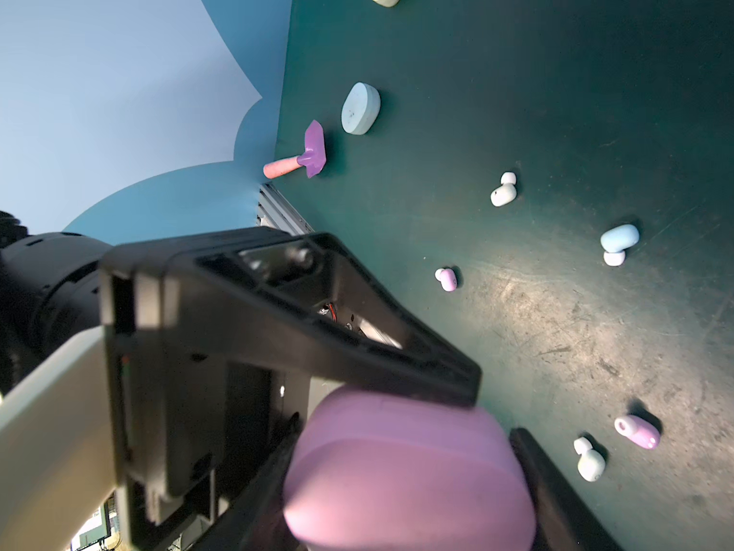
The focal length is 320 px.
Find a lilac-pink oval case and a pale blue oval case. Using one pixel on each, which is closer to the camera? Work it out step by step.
Lilac-pink oval case: pixel (405, 449), depth ≈ 7.7 cm
Pale blue oval case: pixel (361, 109), depth ≈ 38.7 cm
Comparison: 7.7 < 38.7
Answer: lilac-pink oval case
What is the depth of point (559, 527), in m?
0.071
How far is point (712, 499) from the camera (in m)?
0.200
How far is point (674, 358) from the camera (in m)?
0.206
